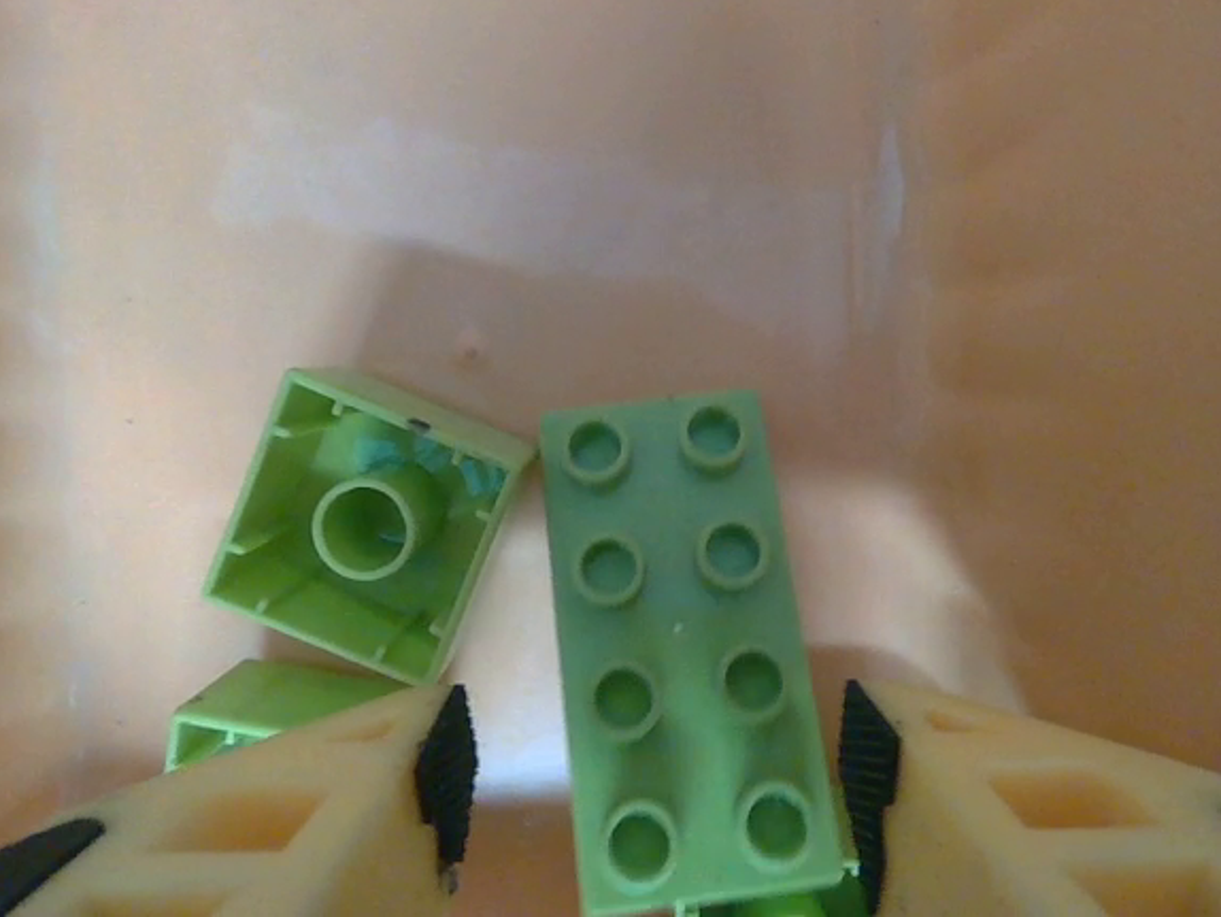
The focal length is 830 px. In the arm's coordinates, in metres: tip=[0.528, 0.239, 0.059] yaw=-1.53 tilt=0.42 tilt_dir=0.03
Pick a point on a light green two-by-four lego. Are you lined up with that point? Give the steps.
Light green two-by-four lego: pixel (677, 641)
Where the gripper would land: (658, 703)
Gap right in the image ≈ 0.003 m
Gap up in the image ≈ 0.006 m
Image right, in the arm's axes = (cos(yaw), sin(yaw)) = (cos(-1.53), sin(-1.53)) = (0.041, -0.999)
Image up, in the arm's axes = (-sin(yaw), cos(yaw)) = (0.999, 0.041)
Move = gap right × image right + gap up × image up = 0.003 × (0.041, -0.999) + 0.006 × (0.999, 0.041) = (0.006, -0.003) m
Goal = tip + move = (0.528, 0.239) + (0.006, -0.003) = (0.534, 0.236) m
Distance to move = √(0.006² + (-0.003)²) = 0.007 m
Lined up (within 0.02 m)? 0.007 < 0.02, so yes
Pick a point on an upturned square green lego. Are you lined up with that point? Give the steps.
Upturned square green lego: pixel (366, 526)
Where the gripper would land: (658, 703)
Gap right in the image ≈ -0.039 m
Gap up in the image ≈ 0.020 m
Image right, in the arm's axes = (cos(yaw), sin(yaw)) = (cos(-1.53), sin(-1.53)) = (0.041, -0.999)
Image up, in the arm's axes = (-sin(yaw), cos(yaw)) = (0.999, 0.041)
Move = gap right × image right + gap up × image up = -0.039 × (0.041, -0.999) + 0.020 × (0.999, 0.041) = (0.018, 0.040) m
Goal = tip + move = (0.528, 0.239) + (0.018, 0.040) = (0.546, 0.279) m
Distance to move = √(0.018² + 0.040²) = 0.044 m
Lined up (within 0.02 m)? 0.044 ≥ 0.02, so no
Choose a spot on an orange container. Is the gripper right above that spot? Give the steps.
Orange container: pixel (600, 152)
Where the gripper would land: (658, 703)
Gap right in the image ≈ -0.006 m
Gap up in the image ≈ 0.072 m
Image right, in the arm's axes = (cos(yaw), sin(yaw)) = (cos(-1.53), sin(-1.53)) = (0.041, -0.999)
Image up, in the arm's axes = (-sin(yaw), cos(yaw)) = (0.999, 0.041)
Move = gap right × image right + gap up × image up = -0.006 × (0.041, -0.999) + 0.072 × (0.999, 0.041) = (0.072, 0.009) m
Goal = tip + move = (0.528, 0.239) + (0.072, 0.009) = (0.600, 0.248) m
Distance to move = √(0.072² + 0.009²) = 0.073 m
Lined up (within 0.02 m)? 0.073 ≥ 0.02, so no
